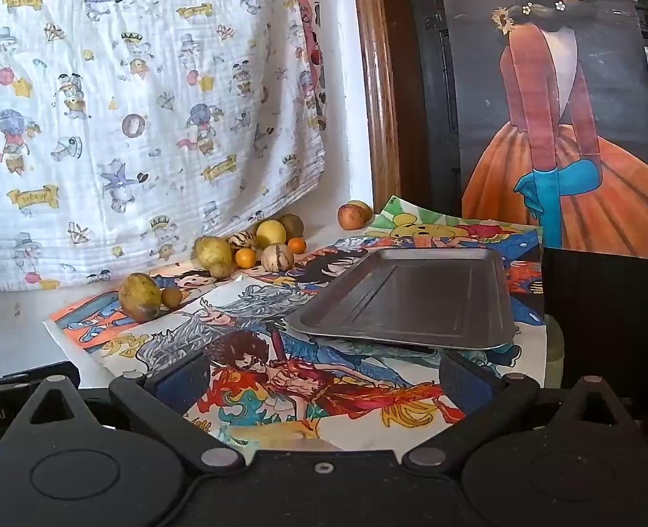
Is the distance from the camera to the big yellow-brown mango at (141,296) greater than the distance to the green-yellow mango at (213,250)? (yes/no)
No.
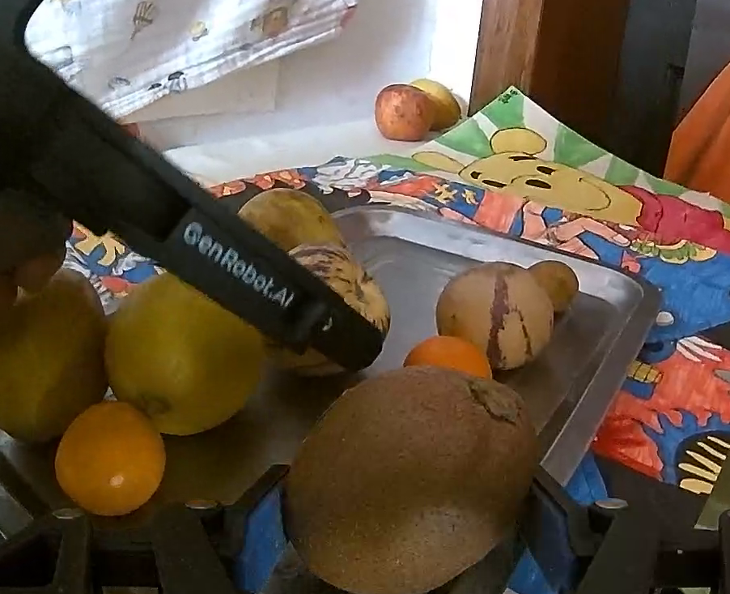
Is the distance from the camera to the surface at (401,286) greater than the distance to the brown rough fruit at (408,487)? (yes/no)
Yes.
